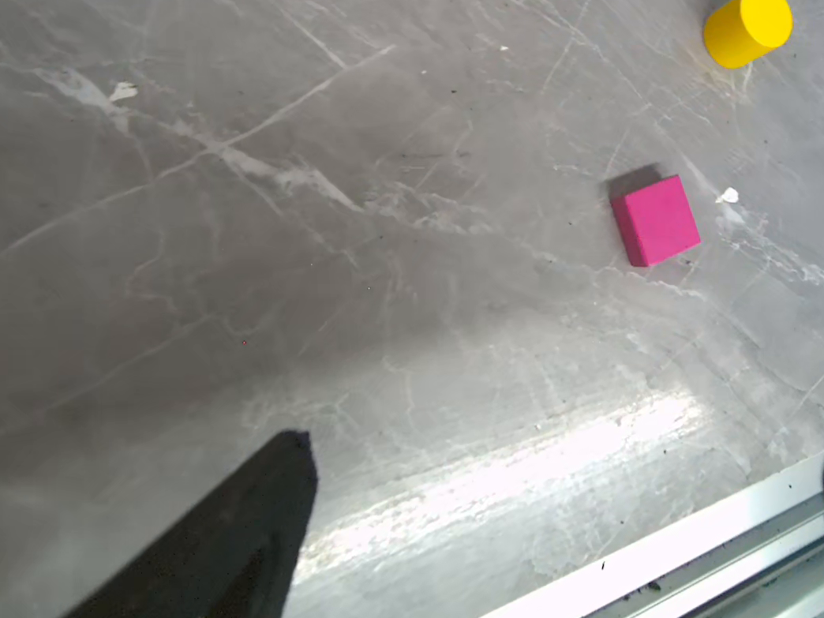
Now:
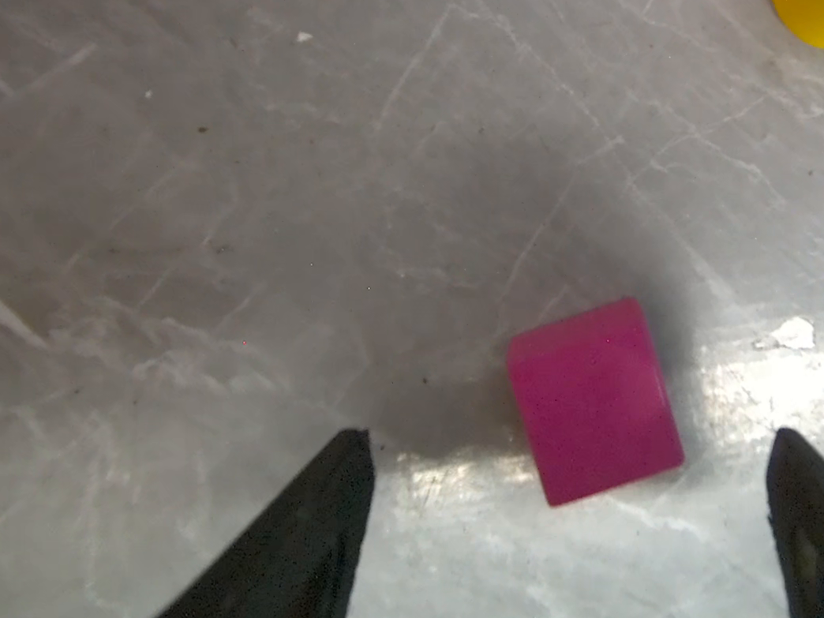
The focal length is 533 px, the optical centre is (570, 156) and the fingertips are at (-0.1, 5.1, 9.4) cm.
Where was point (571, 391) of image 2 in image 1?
[652, 208]
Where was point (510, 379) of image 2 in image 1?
[612, 218]
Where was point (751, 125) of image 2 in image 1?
[703, 100]
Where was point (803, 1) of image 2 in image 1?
[719, 46]
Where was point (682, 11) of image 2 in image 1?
[671, 48]
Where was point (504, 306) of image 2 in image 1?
[605, 184]
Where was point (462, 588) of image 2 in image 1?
[594, 337]
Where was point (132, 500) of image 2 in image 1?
[412, 301]
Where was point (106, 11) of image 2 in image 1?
[401, 28]
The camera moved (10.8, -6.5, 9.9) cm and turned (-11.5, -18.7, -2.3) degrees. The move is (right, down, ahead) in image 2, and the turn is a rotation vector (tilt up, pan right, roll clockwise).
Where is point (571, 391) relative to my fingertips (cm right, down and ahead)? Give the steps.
In image 1: (652, 208)
Lens distortion: small
With the camera's turn undone = (652, 208) rotated by (11.5, 18.7, 2.3) degrees = (847, 107)
Disparity in y = 107 - 391 = -284 px
Pixels from centre = 107 - 156 = -49 px
Depth = (focal length * move down - pixels from centre * move ahead) / disparity = (533 * (-6.5) - (-49) * 9.9) / (-284) = (-3464.5 - (-485.1)) / (-284) = -2979.4 / (-284) = 10.5 cm
Right of the camera ~ 0.0 cm
Down from the camera ~ 4.3 cm
From the fingertips = (right, down, depth) - fingertips = (0.0, 4.3, 10.5) - (-0.1, 5.1, 9.4) = (0.1, -0.8, 1.1) cm
Would the fingertips close on that exact spot? maybe
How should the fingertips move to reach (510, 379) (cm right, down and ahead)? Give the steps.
In image 1: (612, 218)
Lens distortion: small
With the camera's turn undone = (612, 218) rotated by (11.5, 18.7, 2.3) degrees = (798, 116)
Disparity in x = 798 - 510 = 288 px
Pixels from centre = 798 - 570 = 228 px
Depth = (focal length * move right - pixels from centre * move ahead) / disparity = (533 * 10.8 - 228 * 9.9) / 288 = (5756.4 - 2257.2) / 288 = 3499.2 / 288 = 12.1 cm
Right of the camera ~ -1.4 cm
Down from the camera ~ 4.8 cm
From the fingertips = (right, down, depth) - fingertips = (-1.4, 4.8, 12.1) - (-0.1, 5.1, 9.4) = (-1.3, -0.3, 2.7) cm
Would the fingertips close on that exact spot? no
